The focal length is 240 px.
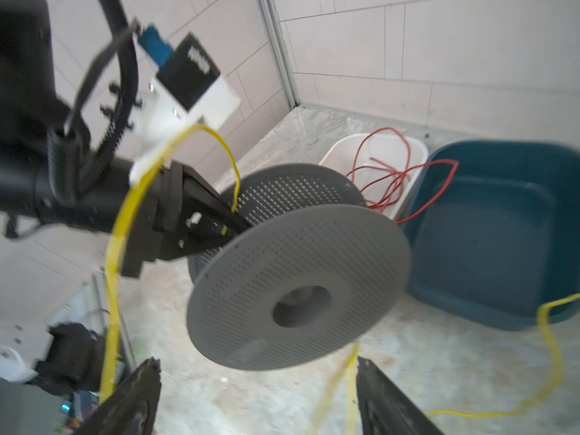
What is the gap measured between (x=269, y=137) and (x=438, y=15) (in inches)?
16.24

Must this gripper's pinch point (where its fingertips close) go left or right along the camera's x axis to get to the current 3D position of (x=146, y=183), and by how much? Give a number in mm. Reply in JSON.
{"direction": "left", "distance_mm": 74}

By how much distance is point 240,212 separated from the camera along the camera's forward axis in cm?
21.6

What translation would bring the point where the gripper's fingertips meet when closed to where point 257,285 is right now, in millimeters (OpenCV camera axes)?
(-11, -8, 89)

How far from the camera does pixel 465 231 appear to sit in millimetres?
396

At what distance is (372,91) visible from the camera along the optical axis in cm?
61.4

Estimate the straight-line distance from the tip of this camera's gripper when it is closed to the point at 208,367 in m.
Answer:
0.35

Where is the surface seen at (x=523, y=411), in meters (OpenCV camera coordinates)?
(0.234, 0.183, 0.270)

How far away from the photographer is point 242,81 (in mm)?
694

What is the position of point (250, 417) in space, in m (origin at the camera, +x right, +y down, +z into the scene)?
(-0.056, 0.260, 0.319)

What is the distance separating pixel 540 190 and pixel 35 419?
3.061 ft

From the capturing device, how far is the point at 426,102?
1.797 feet

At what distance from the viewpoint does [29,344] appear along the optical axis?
0.903ft

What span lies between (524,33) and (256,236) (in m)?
0.48

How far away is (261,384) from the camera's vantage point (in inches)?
13.39

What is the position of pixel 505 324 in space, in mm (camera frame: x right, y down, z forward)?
(220, 104, 281)

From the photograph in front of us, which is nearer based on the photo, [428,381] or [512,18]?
[428,381]

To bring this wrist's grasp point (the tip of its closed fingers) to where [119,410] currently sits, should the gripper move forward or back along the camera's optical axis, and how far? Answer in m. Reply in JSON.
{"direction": "back", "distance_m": 0.030}

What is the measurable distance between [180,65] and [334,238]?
0.14 m

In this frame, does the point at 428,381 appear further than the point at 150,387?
Yes

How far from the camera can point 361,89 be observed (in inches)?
24.94

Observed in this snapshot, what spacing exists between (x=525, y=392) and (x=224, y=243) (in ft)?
1.12

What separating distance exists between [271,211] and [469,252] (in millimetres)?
310

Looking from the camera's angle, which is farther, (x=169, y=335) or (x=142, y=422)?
(x=169, y=335)

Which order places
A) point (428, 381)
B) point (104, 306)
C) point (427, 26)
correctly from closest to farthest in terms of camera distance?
1. point (428, 381)
2. point (427, 26)
3. point (104, 306)

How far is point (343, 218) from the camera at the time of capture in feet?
0.56

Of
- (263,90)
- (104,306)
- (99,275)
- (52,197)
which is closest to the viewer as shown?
(52,197)
